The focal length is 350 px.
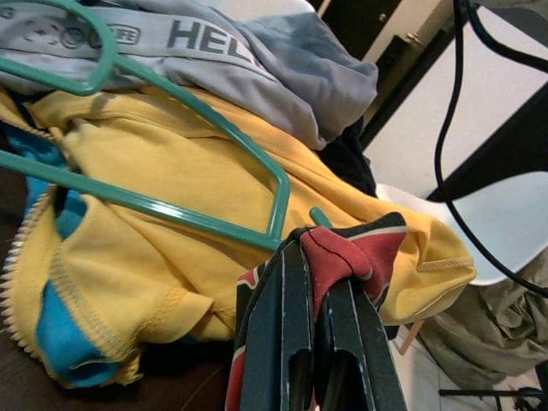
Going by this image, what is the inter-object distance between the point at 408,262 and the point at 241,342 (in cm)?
16.6

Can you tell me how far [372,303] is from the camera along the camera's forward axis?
0.086 meters

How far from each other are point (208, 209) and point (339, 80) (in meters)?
0.142

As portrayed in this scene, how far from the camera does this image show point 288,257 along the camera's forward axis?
0.088 metres

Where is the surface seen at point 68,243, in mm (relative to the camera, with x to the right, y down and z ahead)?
(-82, 16, 137)

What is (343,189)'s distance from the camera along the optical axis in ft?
0.799

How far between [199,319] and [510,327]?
1289 mm

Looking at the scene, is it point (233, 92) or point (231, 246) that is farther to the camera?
point (233, 92)

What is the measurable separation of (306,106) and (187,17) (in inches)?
3.93

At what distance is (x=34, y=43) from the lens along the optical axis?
0.219 metres

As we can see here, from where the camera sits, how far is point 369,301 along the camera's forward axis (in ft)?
0.262

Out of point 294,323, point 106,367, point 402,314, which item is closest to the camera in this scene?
point 294,323

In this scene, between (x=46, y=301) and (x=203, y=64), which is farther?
(x=203, y=64)

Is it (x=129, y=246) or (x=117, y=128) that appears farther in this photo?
(x=117, y=128)

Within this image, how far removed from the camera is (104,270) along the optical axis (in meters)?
0.134

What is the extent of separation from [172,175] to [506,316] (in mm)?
1282

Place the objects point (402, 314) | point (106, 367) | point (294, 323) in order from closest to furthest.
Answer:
1. point (294, 323)
2. point (106, 367)
3. point (402, 314)

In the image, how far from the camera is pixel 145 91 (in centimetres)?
22.1

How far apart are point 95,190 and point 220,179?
0.067 meters

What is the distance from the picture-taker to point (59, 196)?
0.162 m

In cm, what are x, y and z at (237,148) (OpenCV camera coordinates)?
(-2.4, -3.5, 22.1)

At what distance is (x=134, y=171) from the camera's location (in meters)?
0.187

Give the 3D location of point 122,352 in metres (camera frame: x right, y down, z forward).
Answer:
(-0.054, 0.052, 0.122)
